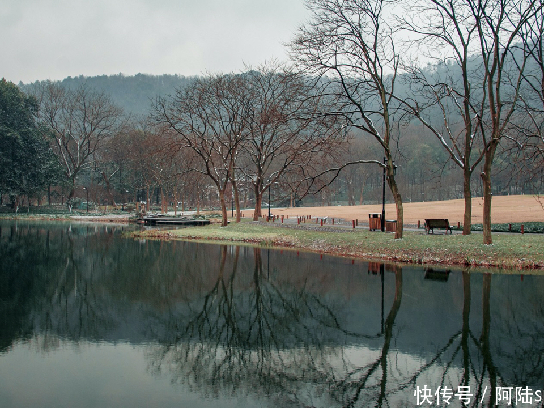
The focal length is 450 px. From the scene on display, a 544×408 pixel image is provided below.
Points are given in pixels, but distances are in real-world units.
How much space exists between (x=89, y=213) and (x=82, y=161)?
11216 millimetres

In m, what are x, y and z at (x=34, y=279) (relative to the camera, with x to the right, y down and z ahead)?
(-8.24, 2.60, 15.08)

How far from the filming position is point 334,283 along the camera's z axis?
15365 millimetres

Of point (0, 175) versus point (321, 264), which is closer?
point (321, 264)

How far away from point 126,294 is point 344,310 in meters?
6.33

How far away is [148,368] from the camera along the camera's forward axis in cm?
758

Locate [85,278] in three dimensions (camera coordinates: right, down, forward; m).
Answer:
(-6.64, 2.66, 15.65)

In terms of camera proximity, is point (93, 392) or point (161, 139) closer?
point (93, 392)

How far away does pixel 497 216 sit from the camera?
42767 millimetres

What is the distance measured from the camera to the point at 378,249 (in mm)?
22838

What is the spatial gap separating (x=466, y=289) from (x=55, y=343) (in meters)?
11.8

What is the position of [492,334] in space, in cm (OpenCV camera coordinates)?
(457, 271, 976)

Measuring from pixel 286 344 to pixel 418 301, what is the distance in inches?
211

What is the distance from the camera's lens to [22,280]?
14.7 m

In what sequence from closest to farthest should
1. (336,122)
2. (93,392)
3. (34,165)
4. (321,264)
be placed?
(93,392) < (321,264) < (336,122) < (34,165)

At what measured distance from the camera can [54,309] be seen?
11.2 metres

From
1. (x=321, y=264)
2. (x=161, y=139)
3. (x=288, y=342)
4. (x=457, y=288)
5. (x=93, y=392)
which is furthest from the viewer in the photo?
(x=161, y=139)

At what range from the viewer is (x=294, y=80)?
26598 millimetres

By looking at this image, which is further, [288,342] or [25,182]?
[25,182]

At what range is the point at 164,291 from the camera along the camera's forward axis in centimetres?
1365

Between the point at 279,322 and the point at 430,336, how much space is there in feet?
10.6

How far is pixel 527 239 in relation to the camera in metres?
23.0

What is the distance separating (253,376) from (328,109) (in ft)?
65.6
